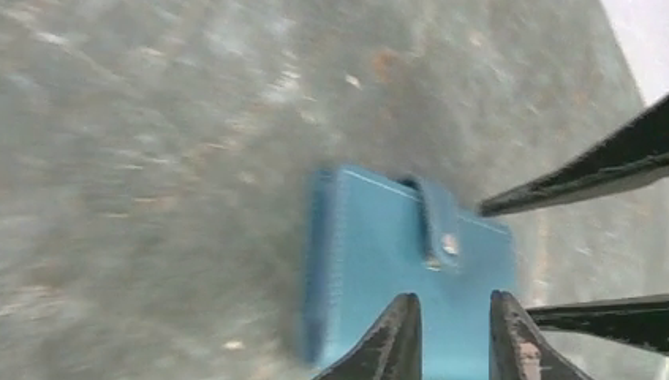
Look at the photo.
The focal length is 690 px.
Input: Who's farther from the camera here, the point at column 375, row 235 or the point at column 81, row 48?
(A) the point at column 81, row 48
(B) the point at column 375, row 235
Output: (B)
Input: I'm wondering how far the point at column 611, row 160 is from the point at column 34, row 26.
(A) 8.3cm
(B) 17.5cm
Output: (B)
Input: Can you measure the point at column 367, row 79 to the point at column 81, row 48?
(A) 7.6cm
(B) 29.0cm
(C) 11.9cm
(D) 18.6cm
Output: (C)
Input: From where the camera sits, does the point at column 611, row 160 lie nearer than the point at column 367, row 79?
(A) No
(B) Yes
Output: (B)
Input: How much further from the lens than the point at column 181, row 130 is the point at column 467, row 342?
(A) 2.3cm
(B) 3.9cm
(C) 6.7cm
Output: (B)
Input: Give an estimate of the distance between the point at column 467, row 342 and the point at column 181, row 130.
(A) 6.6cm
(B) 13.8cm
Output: (B)
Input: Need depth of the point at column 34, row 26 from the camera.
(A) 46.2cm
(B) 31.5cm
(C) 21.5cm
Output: (C)
